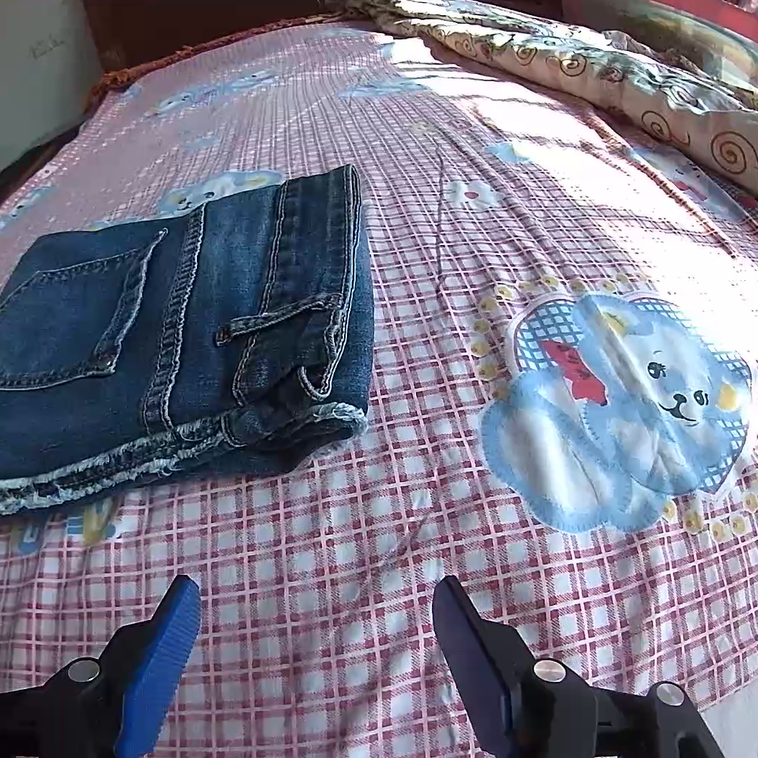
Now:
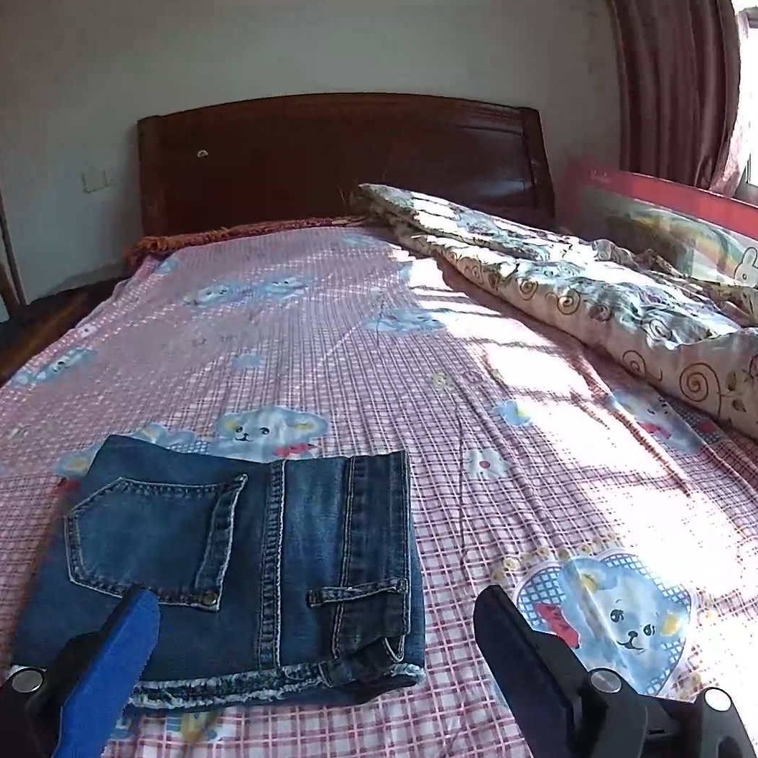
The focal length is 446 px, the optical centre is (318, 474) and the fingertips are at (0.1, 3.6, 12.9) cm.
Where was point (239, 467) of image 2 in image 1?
[163, 224]
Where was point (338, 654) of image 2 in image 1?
[242, 398]
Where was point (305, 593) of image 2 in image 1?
[212, 331]
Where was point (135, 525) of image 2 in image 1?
[49, 314]
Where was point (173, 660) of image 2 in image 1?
[64, 444]
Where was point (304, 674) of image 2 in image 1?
[203, 432]
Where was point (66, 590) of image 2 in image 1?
out of view
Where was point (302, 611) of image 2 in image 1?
[207, 353]
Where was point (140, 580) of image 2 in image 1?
[45, 367]
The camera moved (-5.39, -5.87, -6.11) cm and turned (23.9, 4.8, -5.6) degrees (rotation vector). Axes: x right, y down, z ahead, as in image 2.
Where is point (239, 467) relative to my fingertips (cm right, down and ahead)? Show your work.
In image 1: (163, 224)
Lens distortion: too large to triangulate
Depth by eye ≈ 35.4 cm
Right of the camera = (x − centre x) × depth ÷ focal length = (239 − 318) × 35.4 ÷ 446 = -6.3 cm
Down from the camera = (y − centre y) × depth ÷ focal length = (467 − 474) × 35.4 ÷ 446 = -0.6 cm
Offset = (right, down, depth) − fingertips = (-6.3, -0.6, 35.4) − (0.1, 3.6, 12.9) = (-6.4, -4.2, 22.5) cm
Between the fingers? no
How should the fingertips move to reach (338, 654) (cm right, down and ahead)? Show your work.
In image 1: (242, 398)
Lens distortion: small
With the camera's turn undone = (242, 398) rotated by (-23.9, -4.8, 5.6) degrees = (200, 578)
Shift in x = 200 − 338 = -138 px
Pixels from centre = 200 − 318 = -118 px
Depth = (focal length × move right − pixels from centre × move ahead) ÷ shift = (446 × (-5.39) − (-118) × (-6.11)) ÷ (-138) = (-2403.94 − 720.98) ÷ (-138) = -3124.92 ÷ (-138) = 22.6 cm
Right of the camera ≈ 1.1 cm
Down from the camera ≈ 9.7 cm
Offset = (right, down, depth) − fingertips = (1.1, 9.7, 22.6) − (0.1, 3.6, 12.9) = (1.0, 6.1, 9.7) cm
Between the fingers? no
